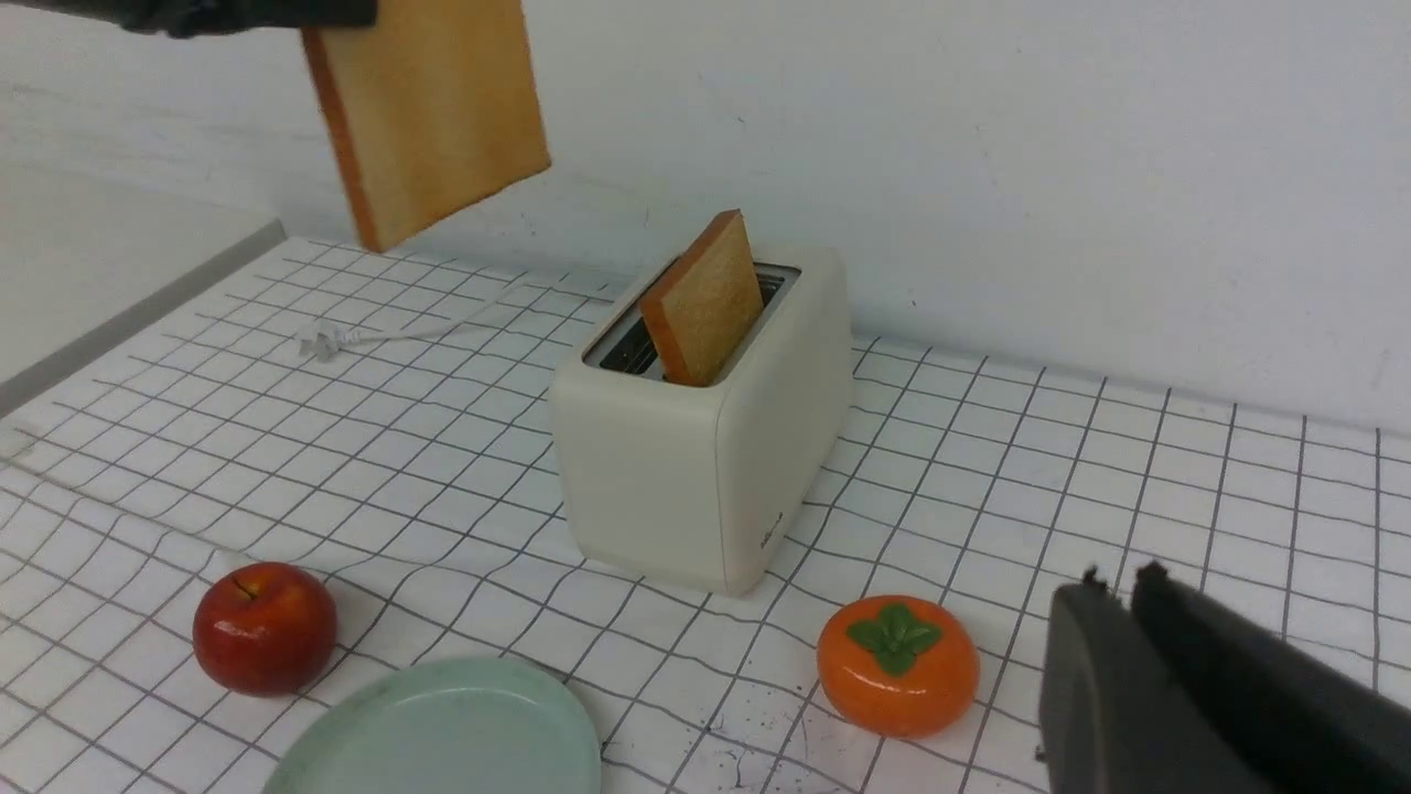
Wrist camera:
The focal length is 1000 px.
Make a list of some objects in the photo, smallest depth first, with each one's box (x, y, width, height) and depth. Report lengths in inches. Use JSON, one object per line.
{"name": "orange persimmon", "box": [817, 596, 162, 142], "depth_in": 20.7}
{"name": "white toaster", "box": [549, 248, 303, 346], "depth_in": 22.6}
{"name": "red apple", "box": [193, 562, 143, 134], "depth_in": 23.2}
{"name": "green plate", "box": [263, 657, 338, 137], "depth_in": 23.2}

